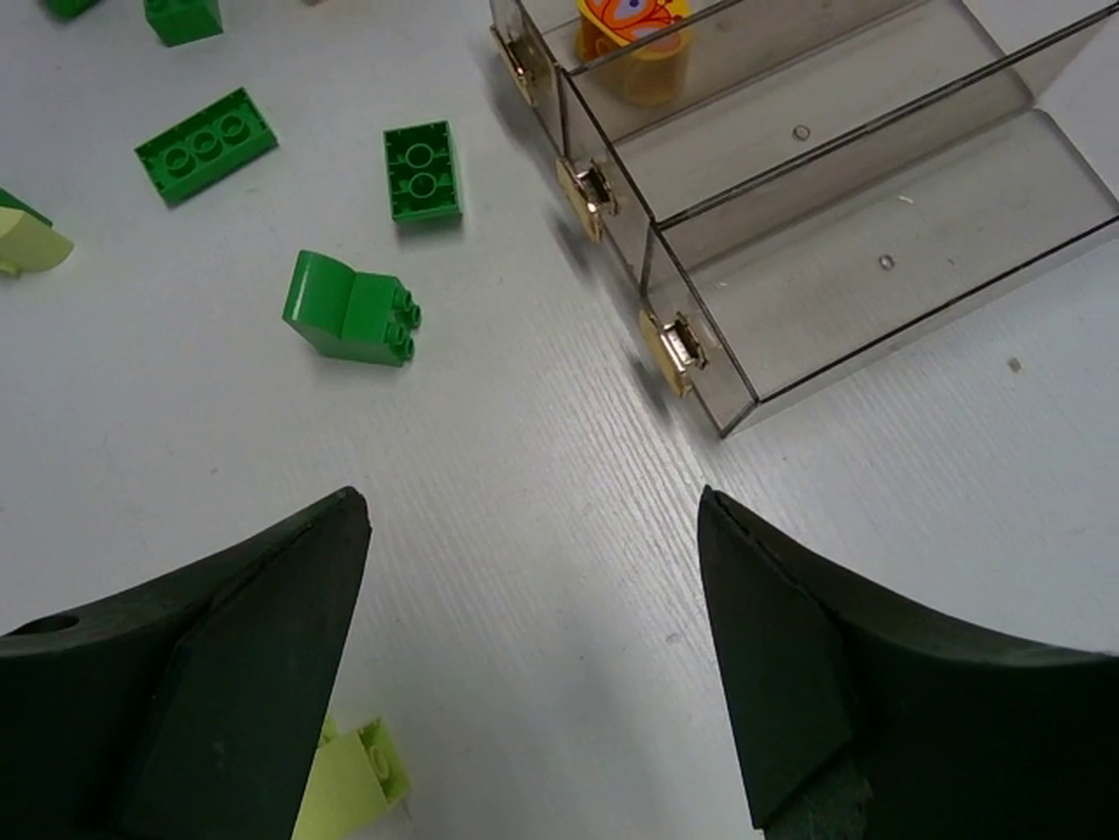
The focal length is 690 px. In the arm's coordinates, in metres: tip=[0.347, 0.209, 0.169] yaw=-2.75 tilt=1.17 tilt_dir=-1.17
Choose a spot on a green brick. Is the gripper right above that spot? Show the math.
Green brick: at (228, 135)
Where the gripper would land: (555, 566)
Offset right in the picture ≈ -0.166 m
Offset up in the picture ≈ 0.210 m
Picture right, in the arm's axes = (cos(yaw), sin(yaw)) = (cos(-2.75), sin(-2.75)) = (-0.924, -0.382)
Picture up, in the arm's axes = (-sin(yaw), cos(yaw)) = (0.382, -0.924)
Move = offset right × picture right + offset up × picture up = -0.166 × (-0.924, -0.382) + 0.210 × (0.382, -0.924) = (0.234, -0.131) m
Target = tip + move = (0.347, 0.209) + (0.234, -0.131) = (0.581, 0.078) m
Length of the move = √(0.234² + (-0.131)²) = 0.268 m
Lined up (within 0.02 m)? 0.268 ≥ 0.02, so no
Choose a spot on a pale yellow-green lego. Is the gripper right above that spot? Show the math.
Pale yellow-green lego: at (32, 245)
Where the gripper would land: (555, 566)
Offset right in the picture ≈ -0.254 m
Offset up in the picture ≈ 0.149 m
Picture right, in the arm's axes = (cos(yaw), sin(yaw)) = (cos(-2.75), sin(-2.75)) = (-0.924, -0.382)
Picture up, in the arm's axes = (-sin(yaw), cos(yaw)) = (0.382, -0.924)
Move = offset right × picture right + offset up × picture up = -0.254 × (-0.924, -0.382) + 0.149 × (0.382, -0.924) = (0.292, -0.041) m
Target = tip + move = (0.347, 0.209) + (0.292, -0.041) = (0.639, 0.168) m
Length of the move = √(0.292² + (-0.041)²) = 0.295 m
Lined up (within 0.02 m)? 0.295 ≥ 0.02, so no
